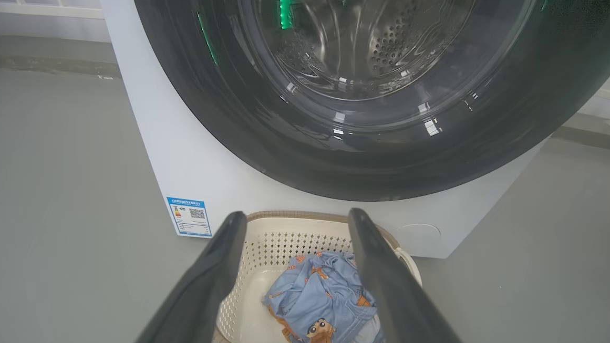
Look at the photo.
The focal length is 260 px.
Estimate how far point x=217, y=28 lies from point x=421, y=108 in the physical scene. [cm] 25.9 centimeters
If you stretched a string from point x=467, y=64 straight to point x=179, y=66, how long would it be? [cm] 32.5 centimeters
Could you estimate how far point x=467, y=64 is from the camera? [cm] 30.4 centimeters
Tell me the distance from the viewpoint to point x=421, y=108. [cm] 33.7 centimeters
I want to know how far point x=179, y=66 is from the camera. [cm] 27.2 centimeters
How far away from the viewer does point x=400, y=153 sit? [cm] 33.9 centimeters
Point x=464, y=316 and point x=217, y=28: which one is nearer to the camera? Point x=217, y=28
